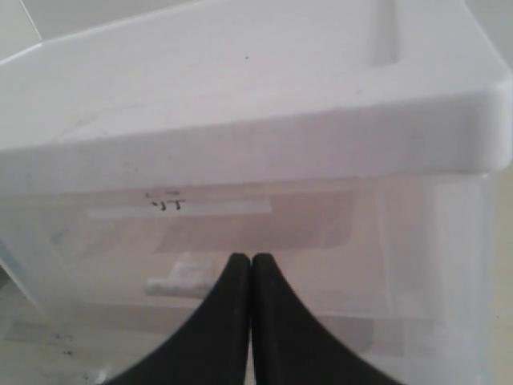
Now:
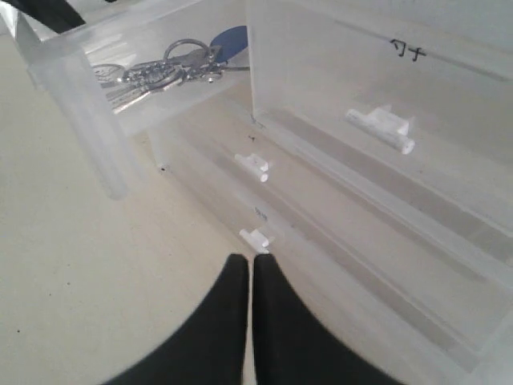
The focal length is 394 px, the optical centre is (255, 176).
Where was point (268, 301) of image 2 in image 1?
on the gripper
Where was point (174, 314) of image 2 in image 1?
out of view
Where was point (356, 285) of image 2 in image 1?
hidden
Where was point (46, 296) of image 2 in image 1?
out of view
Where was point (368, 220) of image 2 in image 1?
hidden
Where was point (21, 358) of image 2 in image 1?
out of view
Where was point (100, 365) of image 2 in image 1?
out of view
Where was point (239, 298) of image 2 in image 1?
on the gripper
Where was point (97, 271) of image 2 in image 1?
out of view
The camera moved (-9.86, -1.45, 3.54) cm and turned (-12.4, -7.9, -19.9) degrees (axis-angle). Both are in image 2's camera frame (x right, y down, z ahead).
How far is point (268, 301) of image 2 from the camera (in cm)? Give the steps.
In image 1: it moves with the camera, so can't triangulate
Depth by eye ~ 8.8 cm
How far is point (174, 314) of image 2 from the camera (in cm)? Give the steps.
In image 1: out of view, so can't triangulate
Depth by eye ~ 27.7 cm
